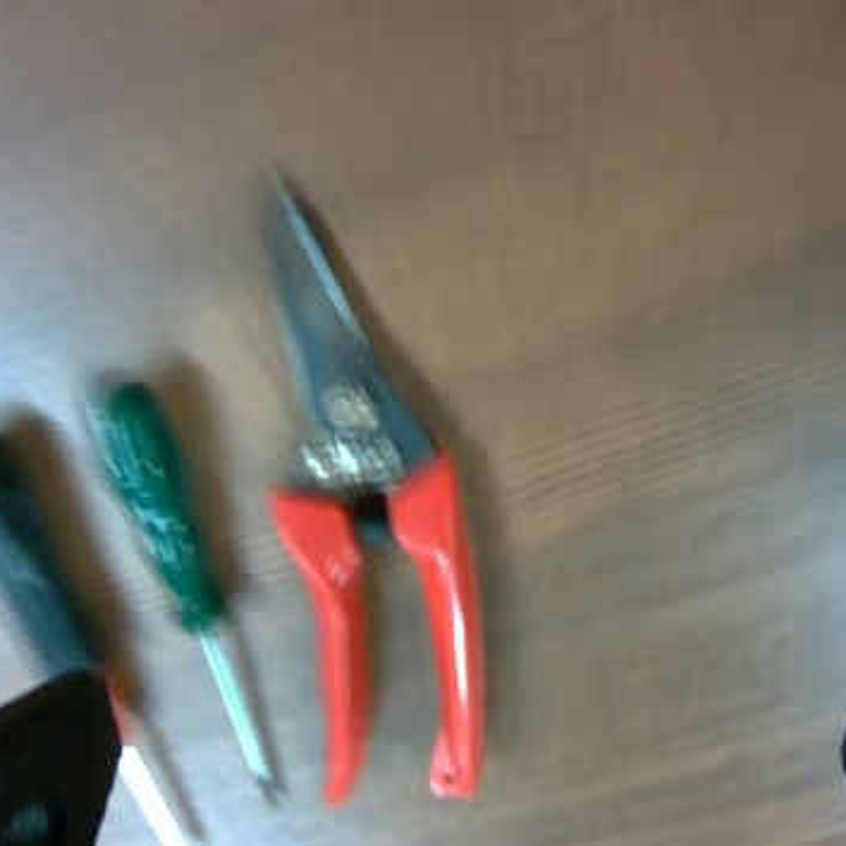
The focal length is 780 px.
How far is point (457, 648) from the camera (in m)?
0.213
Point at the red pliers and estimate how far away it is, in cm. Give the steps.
Position in the image: (374, 493)
Endpoints: (272, 511), (455, 477)
Span in the image = sqrt((455 - 272)**2 + (511 - 477)**2) = 186 px
True span ~ 5.0 cm
Depth = focal length * true span / span in the image = 780 * 5.0 / 186 = 21.0 cm
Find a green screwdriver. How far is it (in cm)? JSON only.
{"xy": [135, 438], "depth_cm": 19.8}
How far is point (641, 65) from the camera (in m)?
0.195
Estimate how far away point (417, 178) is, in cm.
20.1
